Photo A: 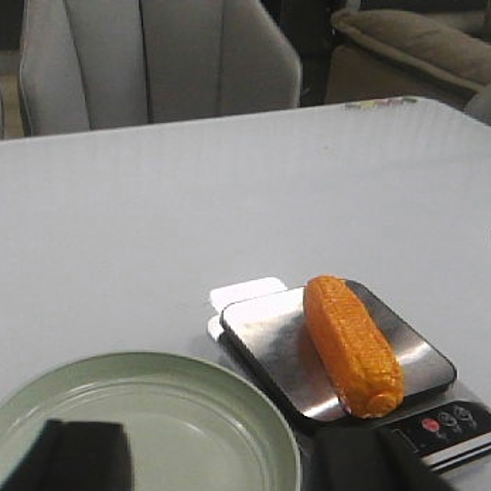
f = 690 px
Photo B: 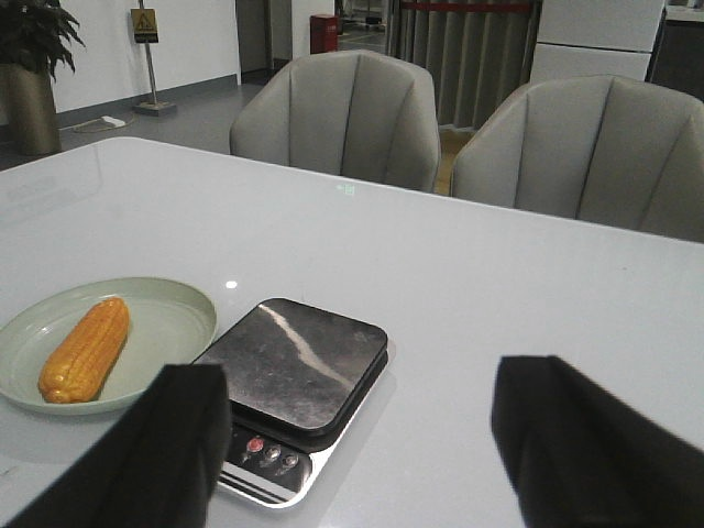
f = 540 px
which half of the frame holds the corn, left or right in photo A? right
